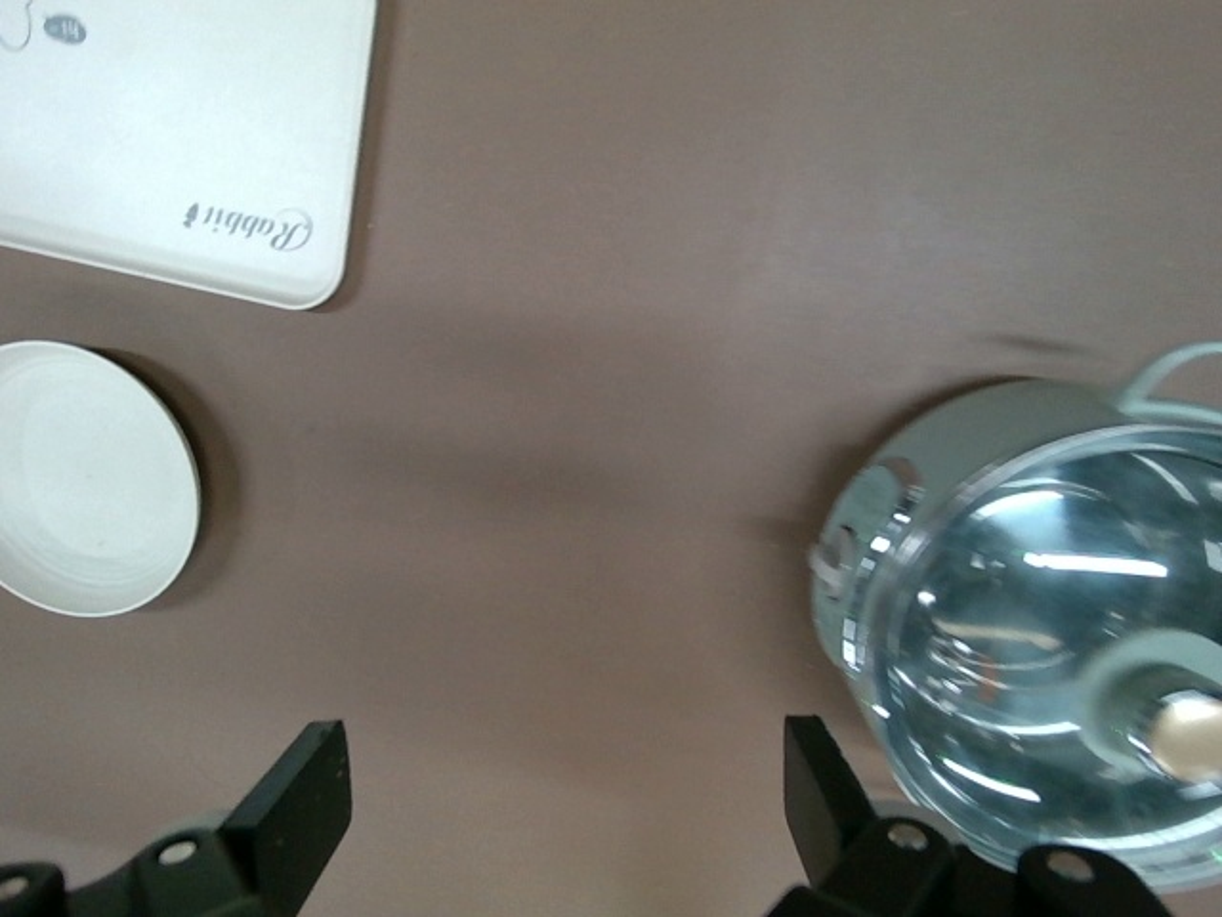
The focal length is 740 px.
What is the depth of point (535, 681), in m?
0.53
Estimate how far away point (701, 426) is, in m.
0.48
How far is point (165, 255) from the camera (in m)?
0.49
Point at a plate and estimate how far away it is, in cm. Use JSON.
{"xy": [86, 480], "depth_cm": 53.0}
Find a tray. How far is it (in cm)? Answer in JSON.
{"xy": [182, 134], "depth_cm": 46.8}
